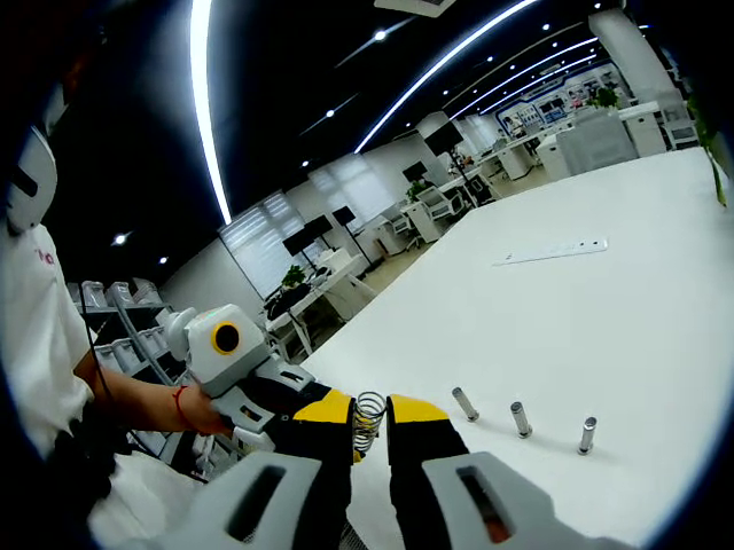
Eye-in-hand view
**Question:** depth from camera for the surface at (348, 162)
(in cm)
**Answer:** About 526.0 cm.

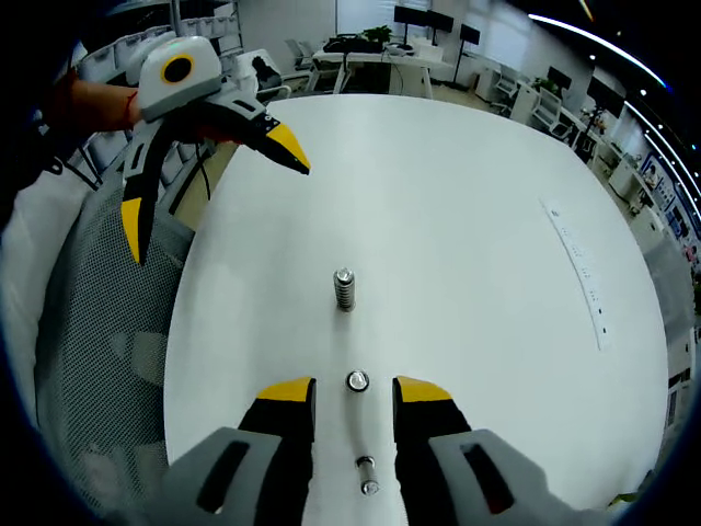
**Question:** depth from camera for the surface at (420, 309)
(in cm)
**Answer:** About 21.8 cm.

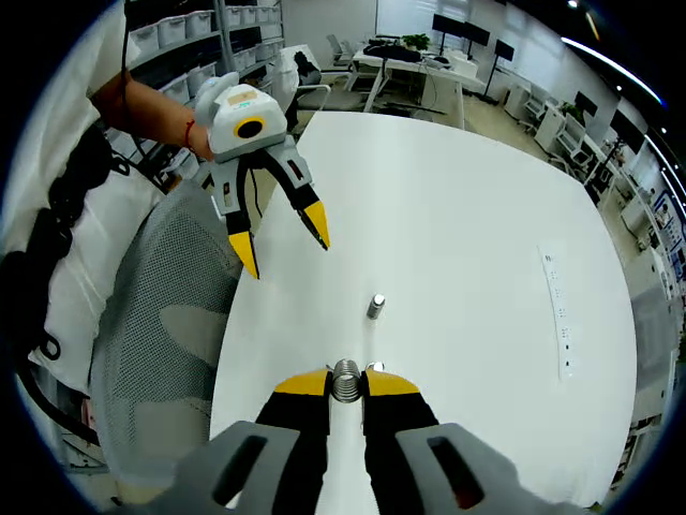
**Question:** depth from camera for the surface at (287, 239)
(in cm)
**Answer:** About 36.2 cm.

